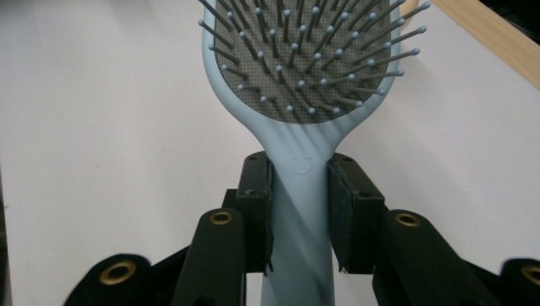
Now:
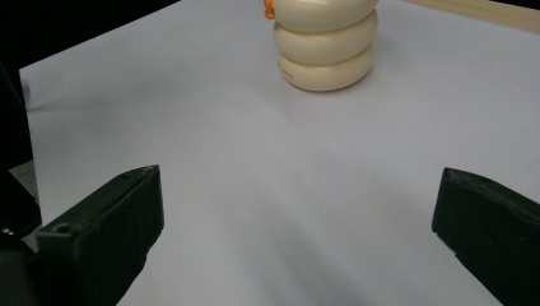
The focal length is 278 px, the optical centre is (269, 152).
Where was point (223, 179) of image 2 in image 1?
[199, 168]
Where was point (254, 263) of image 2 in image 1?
hidden
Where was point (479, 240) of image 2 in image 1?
on the gripper
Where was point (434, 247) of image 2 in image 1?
[372, 289]
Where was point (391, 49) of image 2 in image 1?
[402, 63]
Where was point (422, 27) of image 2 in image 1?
[440, 46]
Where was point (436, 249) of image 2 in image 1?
[372, 290]
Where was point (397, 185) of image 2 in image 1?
hidden
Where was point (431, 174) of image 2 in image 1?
hidden
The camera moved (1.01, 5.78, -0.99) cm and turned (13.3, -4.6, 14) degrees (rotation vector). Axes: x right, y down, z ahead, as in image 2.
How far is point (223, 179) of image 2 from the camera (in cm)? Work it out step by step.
Match in image 1: (199, 168)
Lens distortion: small
Without the rotation = (199, 168) rotated by (-13.3, 4.6, -14) degrees = (234, 248)
Parallax in y = 248 - 179 = 69 px
Pixels from centre = 248 - 152 = 96 px
Depth = (focal length * move down - pixels from centre * move ahead) / parallax = (278 * 5.78 - 96 * (-0.99)) / 69 = (1606.84 - (-95.04)) / 69 = 1701.88 / 69 = 24.7 cm
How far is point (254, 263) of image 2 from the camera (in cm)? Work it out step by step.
Match in image 1: hidden, so can't triangulate
Depth by eye ≈ 19.2 cm
